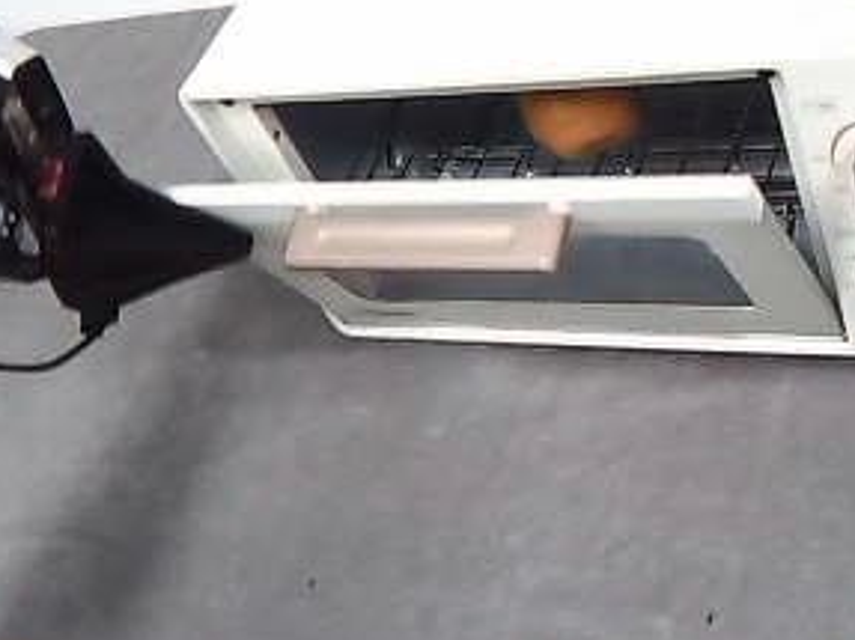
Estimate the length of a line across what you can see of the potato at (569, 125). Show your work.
Real size ≈ 5.1 cm
Edges: (530, 128), (640, 121)
Size in the image = √((640 - 530)² + (128 - 121)²) = 110 px
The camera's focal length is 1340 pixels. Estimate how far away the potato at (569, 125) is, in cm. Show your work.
Depth = focal length × real size / size in the image = 1340 × 5.1 / 110 = 62.1 cm
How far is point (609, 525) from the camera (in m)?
0.66
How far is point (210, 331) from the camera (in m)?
0.83
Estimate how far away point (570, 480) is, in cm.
68.1
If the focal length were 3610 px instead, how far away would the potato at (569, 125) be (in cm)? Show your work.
Depth = focal length × real size / size in the image = 3610 × 5.1 / 110 = 167.4 cm
